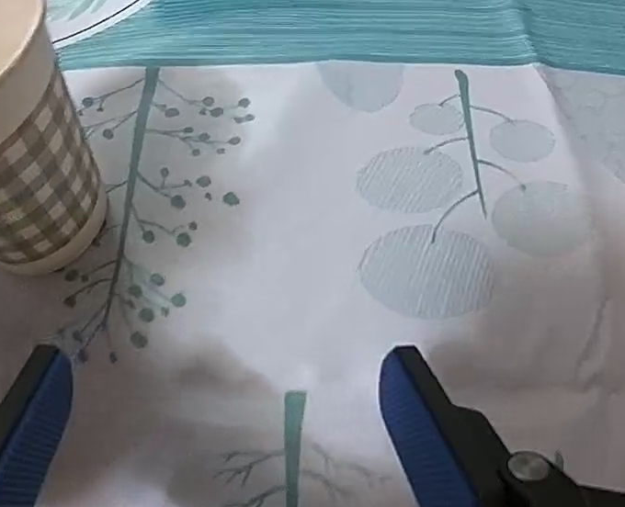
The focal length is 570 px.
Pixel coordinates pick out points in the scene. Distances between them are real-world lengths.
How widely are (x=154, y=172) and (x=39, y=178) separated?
58 millimetres

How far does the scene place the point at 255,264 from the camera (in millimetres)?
177

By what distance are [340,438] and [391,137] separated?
0.105 meters

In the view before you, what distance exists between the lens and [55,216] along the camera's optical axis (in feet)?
0.514

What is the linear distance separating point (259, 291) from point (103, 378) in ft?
0.181

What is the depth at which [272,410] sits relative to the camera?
0.509 feet

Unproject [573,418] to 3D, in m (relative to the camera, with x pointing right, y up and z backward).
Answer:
(0.078, -0.049, -0.149)

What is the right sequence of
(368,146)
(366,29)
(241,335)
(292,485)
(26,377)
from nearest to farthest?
(26,377) < (292,485) < (241,335) < (368,146) < (366,29)

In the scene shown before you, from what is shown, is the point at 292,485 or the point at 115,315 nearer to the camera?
the point at 292,485

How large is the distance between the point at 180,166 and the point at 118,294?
2.06 inches

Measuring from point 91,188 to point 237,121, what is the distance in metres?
0.061

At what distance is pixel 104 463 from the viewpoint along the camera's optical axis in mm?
148

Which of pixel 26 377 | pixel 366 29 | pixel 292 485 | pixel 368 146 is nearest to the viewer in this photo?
pixel 26 377

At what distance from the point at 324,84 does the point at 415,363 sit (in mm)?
130

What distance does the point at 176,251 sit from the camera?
0.180 metres

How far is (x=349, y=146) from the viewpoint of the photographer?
0.196m

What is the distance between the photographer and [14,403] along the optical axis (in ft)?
0.296

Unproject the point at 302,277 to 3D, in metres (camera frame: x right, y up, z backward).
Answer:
(-0.003, -0.008, -0.174)

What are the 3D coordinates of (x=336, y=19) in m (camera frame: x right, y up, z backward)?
(0.013, 0.100, -0.228)

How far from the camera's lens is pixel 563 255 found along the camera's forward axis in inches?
6.79

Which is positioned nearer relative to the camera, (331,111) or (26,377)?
(26,377)

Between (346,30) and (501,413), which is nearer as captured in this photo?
(501,413)

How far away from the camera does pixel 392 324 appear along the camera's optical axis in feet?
0.543
